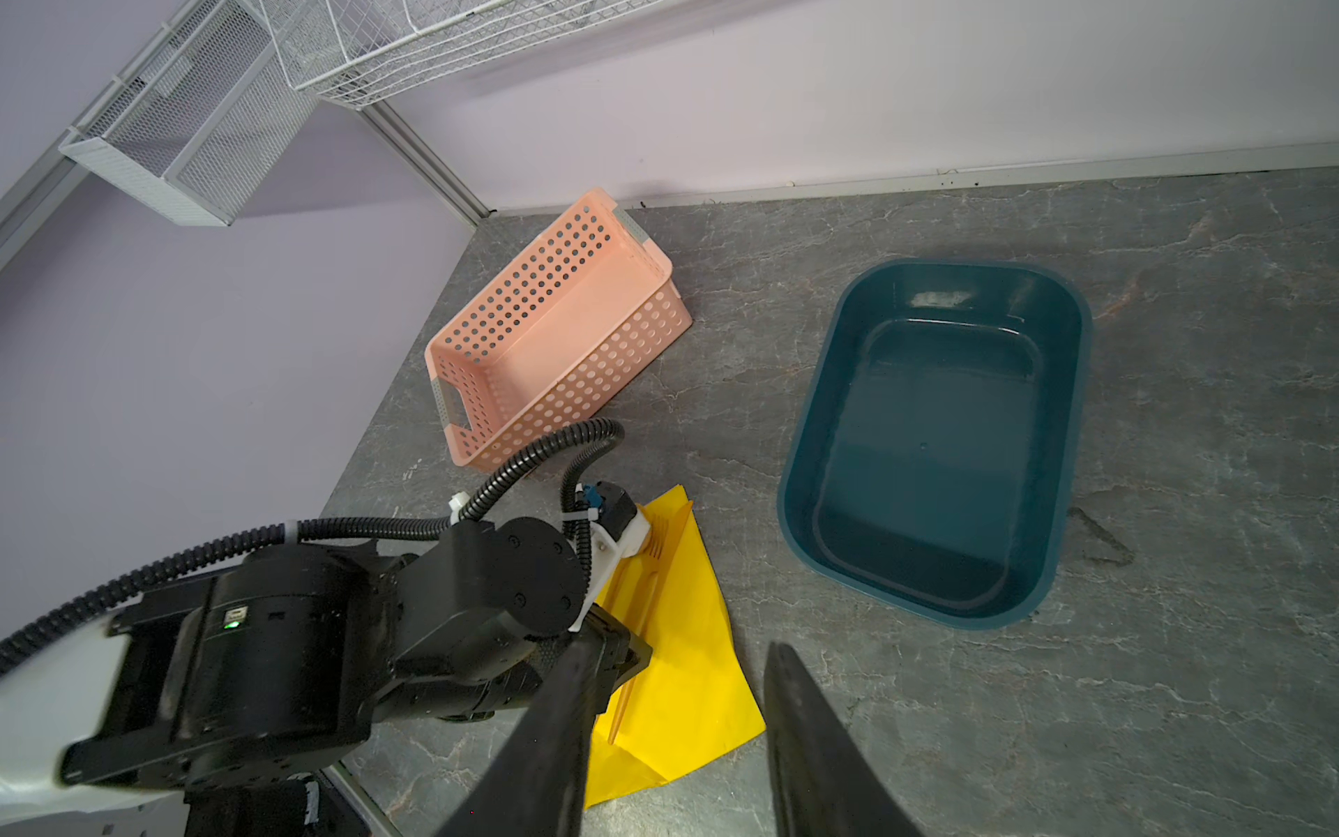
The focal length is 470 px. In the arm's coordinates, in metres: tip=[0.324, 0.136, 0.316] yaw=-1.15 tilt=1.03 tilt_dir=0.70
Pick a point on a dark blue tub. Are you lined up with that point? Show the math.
Dark blue tub: pixel (923, 501)
Spot straight below the gripper: (849, 675)
Gap right in the picture ≈ 0.074 m
Gap up in the picture ≈ 0.109 m
Picture right, in the arm's axes = (cos(yaw), sin(yaw)) = (cos(-1.15), sin(-1.15)) = (0.408, -0.913)
Picture up, in the arm's axes = (-sin(yaw), cos(yaw)) = (0.913, 0.408)
Move = gap right × picture right + gap up × picture up = 0.074 × (0.408, -0.913) + 0.109 × (0.913, 0.408) = (0.130, -0.023) m
Target = tip + move = (0.324, 0.136) + (0.130, -0.023) = (0.454, 0.113) m
Distance to move = √(0.130² + (-0.023)²) = 0.132 m
Lined up (within 0.02 m)? 0.132 ≥ 0.02, so no
